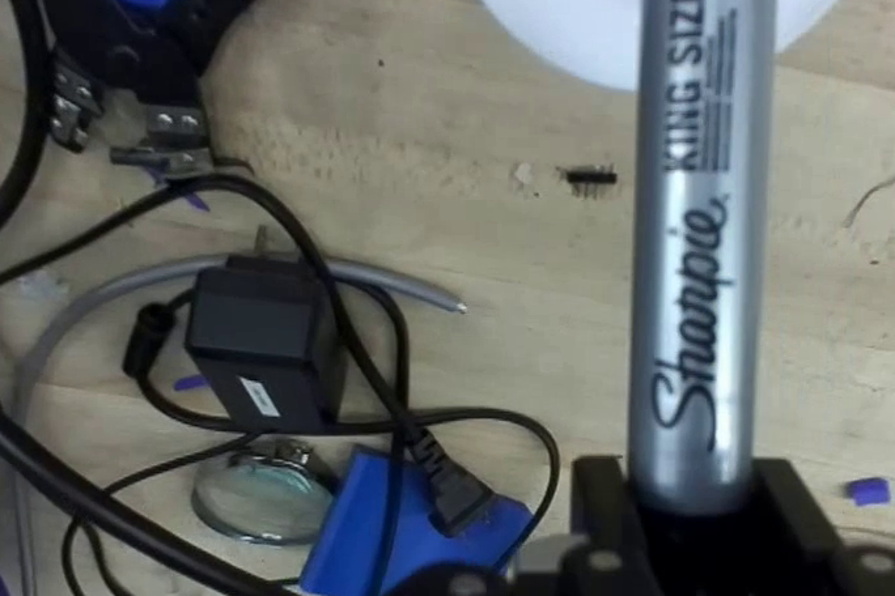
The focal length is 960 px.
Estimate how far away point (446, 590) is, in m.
0.117
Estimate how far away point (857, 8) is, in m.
0.250
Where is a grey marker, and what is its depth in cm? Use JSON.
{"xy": [701, 251], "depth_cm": 14.4}
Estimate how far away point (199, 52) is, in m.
0.261
